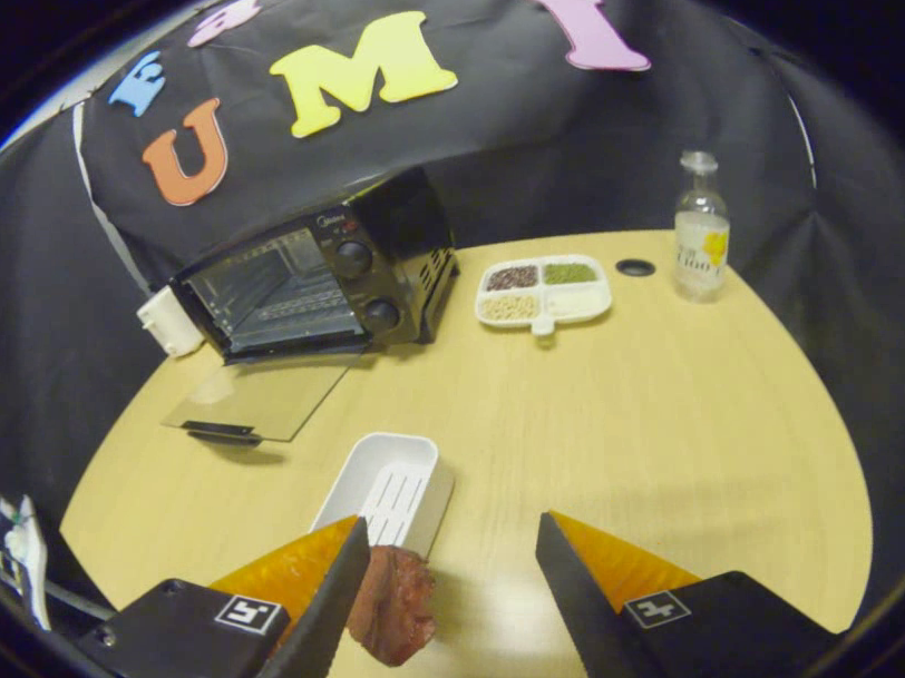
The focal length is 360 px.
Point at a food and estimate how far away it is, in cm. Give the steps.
Pixel: (511, 306)
Endpoints: (480, 308), (537, 306)
Apparent size = sqrt((537 - 480)**2 + (308 - 306)**2) = 57 px
Physical size ~ 6.5 cm
Depth = focal length * physical size / apparent size = 360 * 6.5 / 57 = 41.1 cm
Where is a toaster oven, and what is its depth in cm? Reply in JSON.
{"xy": [381, 237], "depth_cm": 31.2}
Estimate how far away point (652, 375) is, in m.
0.281
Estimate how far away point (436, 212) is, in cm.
46.9
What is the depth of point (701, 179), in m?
0.228
